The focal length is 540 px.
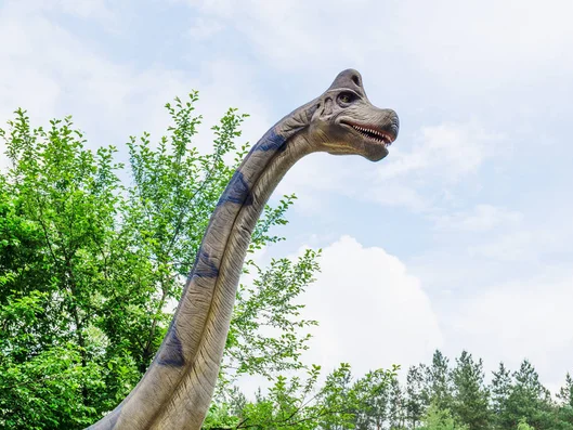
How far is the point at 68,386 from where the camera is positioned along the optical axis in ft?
19.1

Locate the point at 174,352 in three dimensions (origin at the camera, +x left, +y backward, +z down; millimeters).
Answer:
(510, -2449, 628)

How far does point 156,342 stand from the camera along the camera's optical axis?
7.90m

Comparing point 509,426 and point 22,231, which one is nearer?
point 22,231

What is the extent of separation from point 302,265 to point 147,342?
3.02 m

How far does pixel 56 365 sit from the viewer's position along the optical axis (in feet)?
19.2

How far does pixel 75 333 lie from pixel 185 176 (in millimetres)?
3165

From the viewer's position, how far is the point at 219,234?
8.57 feet

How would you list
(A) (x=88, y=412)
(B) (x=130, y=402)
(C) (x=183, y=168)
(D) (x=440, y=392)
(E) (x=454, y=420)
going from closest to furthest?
1. (B) (x=130, y=402)
2. (A) (x=88, y=412)
3. (C) (x=183, y=168)
4. (E) (x=454, y=420)
5. (D) (x=440, y=392)

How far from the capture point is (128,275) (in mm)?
7776

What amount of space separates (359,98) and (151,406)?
1.81 metres

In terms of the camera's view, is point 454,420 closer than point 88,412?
No

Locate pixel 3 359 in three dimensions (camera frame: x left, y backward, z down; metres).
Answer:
(3.49, -6.61, 1.78)

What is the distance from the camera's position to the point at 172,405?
2408 mm

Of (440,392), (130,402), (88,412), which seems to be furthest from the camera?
(440,392)

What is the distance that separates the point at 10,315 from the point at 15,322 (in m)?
0.77

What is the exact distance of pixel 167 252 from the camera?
8.46 metres

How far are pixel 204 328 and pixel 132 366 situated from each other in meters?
5.48

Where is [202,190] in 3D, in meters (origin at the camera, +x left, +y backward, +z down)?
(1.46, -9.25, -0.43)

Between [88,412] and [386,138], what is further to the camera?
[88,412]

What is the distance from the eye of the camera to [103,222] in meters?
7.91

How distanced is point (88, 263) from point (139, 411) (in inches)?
221

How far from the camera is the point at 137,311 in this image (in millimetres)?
7544
